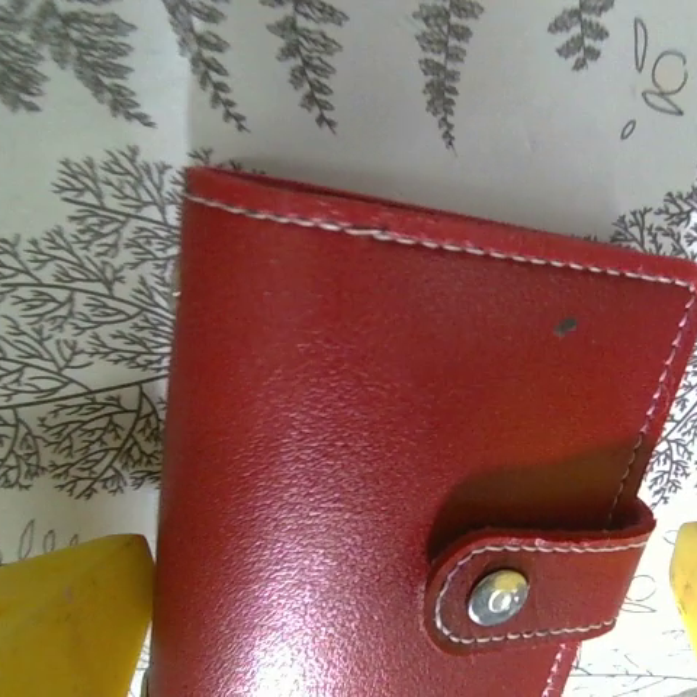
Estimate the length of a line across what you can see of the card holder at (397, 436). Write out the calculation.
True size: about 7.3 cm
Edges: (167, 431), (647, 470)
Size in the image = sqrt((647 - 167)^2 + (470 - 431)^2) = 482 px
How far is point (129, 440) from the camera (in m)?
0.095
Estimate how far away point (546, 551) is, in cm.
8.4
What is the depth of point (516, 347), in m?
0.077
